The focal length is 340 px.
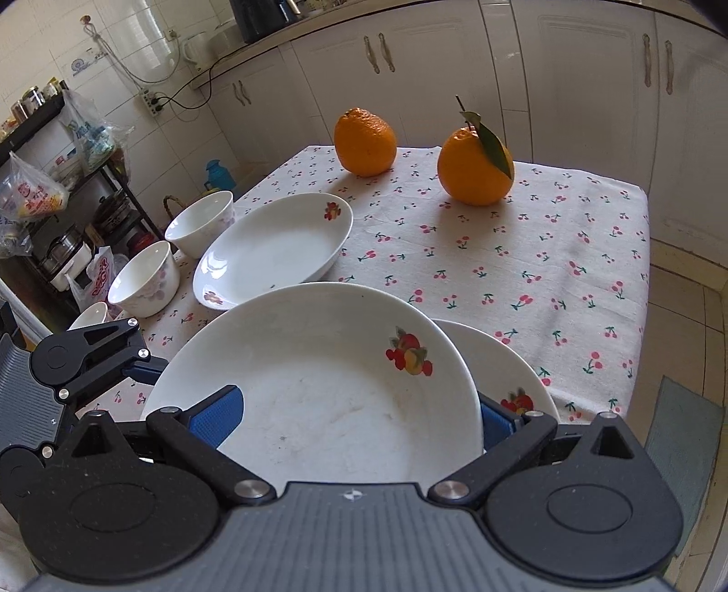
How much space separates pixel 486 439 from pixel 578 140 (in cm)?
97.6

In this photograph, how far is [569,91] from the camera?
0.605m

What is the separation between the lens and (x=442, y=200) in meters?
0.349

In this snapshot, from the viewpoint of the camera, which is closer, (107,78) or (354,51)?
(354,51)

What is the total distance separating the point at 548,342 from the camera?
0.683 feet

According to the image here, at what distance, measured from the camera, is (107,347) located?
180 mm

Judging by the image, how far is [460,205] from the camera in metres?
0.335

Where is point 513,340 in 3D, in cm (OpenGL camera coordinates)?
(11.1, -1.9, -21.7)

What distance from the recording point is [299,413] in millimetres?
168

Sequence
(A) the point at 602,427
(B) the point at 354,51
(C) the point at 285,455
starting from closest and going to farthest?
1. (A) the point at 602,427
2. (C) the point at 285,455
3. (B) the point at 354,51

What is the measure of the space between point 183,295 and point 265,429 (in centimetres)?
29.3

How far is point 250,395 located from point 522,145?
102.1 cm

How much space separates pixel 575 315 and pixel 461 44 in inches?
35.35

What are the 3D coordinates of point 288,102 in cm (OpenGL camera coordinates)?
(-28.5, 92.0, -126.4)

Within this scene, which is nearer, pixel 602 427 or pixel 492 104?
pixel 602 427

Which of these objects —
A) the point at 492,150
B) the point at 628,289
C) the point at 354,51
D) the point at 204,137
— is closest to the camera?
the point at 628,289

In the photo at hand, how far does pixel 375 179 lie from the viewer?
42.2cm

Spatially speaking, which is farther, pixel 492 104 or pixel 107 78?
pixel 107 78

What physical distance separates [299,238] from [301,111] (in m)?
1.193

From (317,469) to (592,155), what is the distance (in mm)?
1018

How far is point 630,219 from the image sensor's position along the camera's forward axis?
248 mm

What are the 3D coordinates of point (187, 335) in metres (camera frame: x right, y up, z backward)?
(-0.180, -0.024, -0.337)

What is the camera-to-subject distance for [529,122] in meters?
0.760
